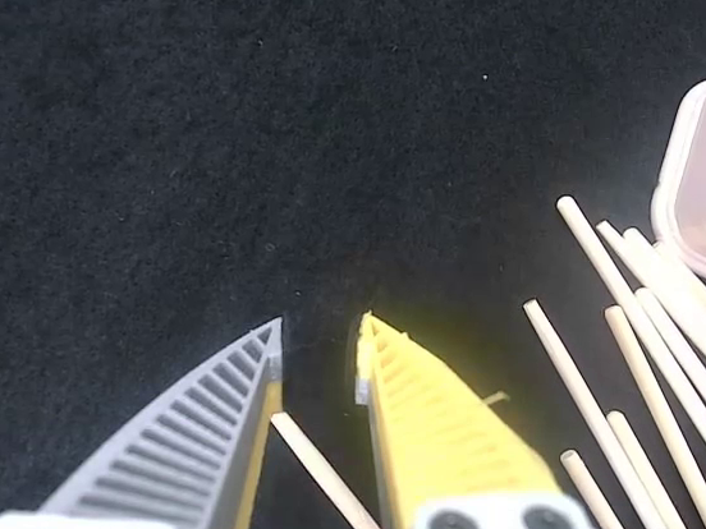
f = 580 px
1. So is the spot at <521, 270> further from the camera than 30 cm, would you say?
No
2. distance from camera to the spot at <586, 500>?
18.0 cm
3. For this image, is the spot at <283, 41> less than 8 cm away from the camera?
No
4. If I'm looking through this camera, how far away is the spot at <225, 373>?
11.3 cm
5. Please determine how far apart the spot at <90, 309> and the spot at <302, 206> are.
6.7 cm
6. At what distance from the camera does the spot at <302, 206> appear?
17.8 cm
